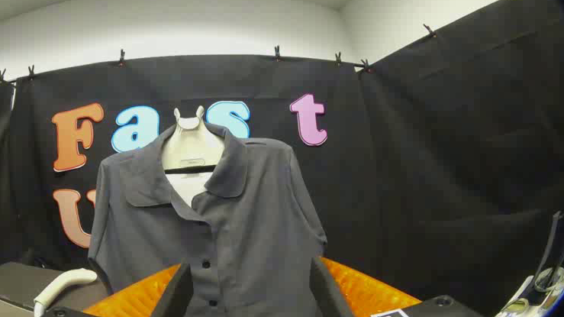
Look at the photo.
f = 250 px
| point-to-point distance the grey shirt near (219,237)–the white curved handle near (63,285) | 19.2 inches |
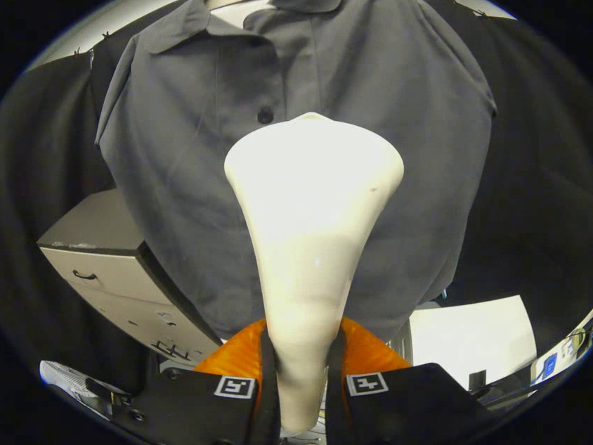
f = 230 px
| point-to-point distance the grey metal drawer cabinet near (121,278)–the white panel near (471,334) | 38.8 inches |
